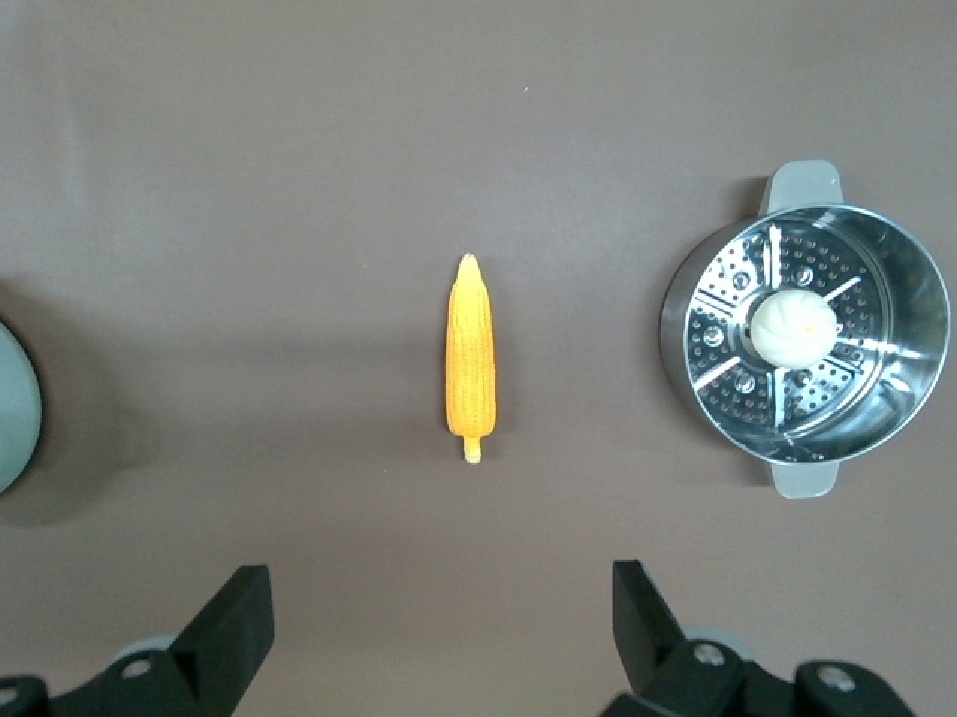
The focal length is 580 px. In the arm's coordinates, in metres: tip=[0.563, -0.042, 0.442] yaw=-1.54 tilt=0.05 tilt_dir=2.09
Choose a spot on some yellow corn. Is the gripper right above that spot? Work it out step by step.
Yellow corn: at (470, 344)
Where the gripper would land: (484, 365)
Error right in the picture ≈ -0.014 m
Error up in the picture ≈ 0.020 m
Picture right, in the arm's axes = (cos(yaw), sin(yaw)) = (cos(-1.54), sin(-1.54)) = (0.031, -1.000)
Picture up, in the arm's axes = (-sin(yaw), cos(yaw)) = (1.000, 0.031)
Move = error right * picture right + error up * picture up = -0.014 * (0.031, -1.000) + 0.020 * (1.000, 0.031) = (0.020, 0.015) m
Goal = tip + move = (0.563, -0.042) + (0.020, 0.015) = (0.583, -0.027) m
Length of the move = sqrt(0.020^2 + 0.015^2) = 0.025 m
Lined up (within 0.02 m)? 0.025 >= 0.02, so no
